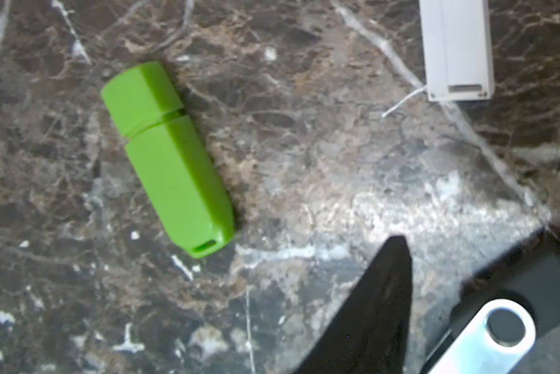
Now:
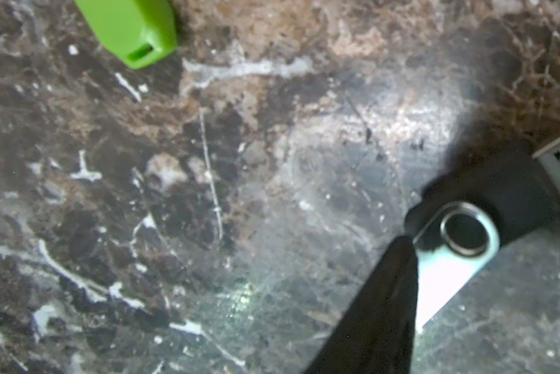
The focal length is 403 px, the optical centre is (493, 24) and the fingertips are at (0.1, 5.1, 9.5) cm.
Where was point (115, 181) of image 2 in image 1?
[157, 352]
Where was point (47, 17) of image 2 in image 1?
[115, 207]
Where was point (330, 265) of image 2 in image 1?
out of view
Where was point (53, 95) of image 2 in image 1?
[109, 274]
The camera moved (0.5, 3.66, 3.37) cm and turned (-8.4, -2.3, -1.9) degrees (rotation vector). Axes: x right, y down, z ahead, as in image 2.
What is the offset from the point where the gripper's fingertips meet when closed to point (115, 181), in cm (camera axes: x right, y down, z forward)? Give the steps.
Match in image 1: (157, 352)
Lens distortion: small
With the camera's turn undone = (157, 352) rotated by (8.4, 2.3, 1.9) degrees = (205, 247)
Parallax in x = 205 - 115 = 90 px
Pixels from centre = 205 - 493 = -288 px
Depth = (focal length × move right - pixels from centre × move ahead) / parallax = (403 × 0.5 - (-288) × 3.37) / 90 = (201.5 - (-970.56)) / 90 = 1172.06 / 90 = 13.0 cm
Right of the camera ≈ -12.3 cm
Down from the camera ≈ 4.7 cm
Offset = (right, down, depth) - fingertips = (-12.3, 4.7, 13.0) - (0.1, 5.1, 9.5) = (-12.4, -0.4, 3.5) cm
Would closing now pinch that exact spot? no
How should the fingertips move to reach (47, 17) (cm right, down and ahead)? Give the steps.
Match in image 1: (115, 207)
Lens distortion: small
With the camera's turn undone = (115, 207) rotated by (8.4, 2.3, 1.9) degrees = (157, 124)
Parallax in x = 157 - 47 = 110 px
Pixels from centre = 157 - 493 = -336 px
Depth = (focal length × move right - pixels from centre × move ahead) / parallax = (403 × 0.5 - (-336) × 3.37) / 110 = (201.5 - (-1132.32)) / 110 = 1333.82 / 110 = 12.1 cm
Right of the camera = (x - centre x) × depth / focal length = (47 - 493) × 12.1 / 403 = -13.4 cm
Down from the camera = (y - centre y) × depth / focal length = (17 - 24) × 12.1 / 403 = -0.2 cm
Offset = (right, down, depth) - fingertips = (-13.4, -0.2, 12.1) - (0.1, 5.1, 9.5) = (-13.5, -5.3, 2.6) cm
Would closing now pinch that exact spot? no
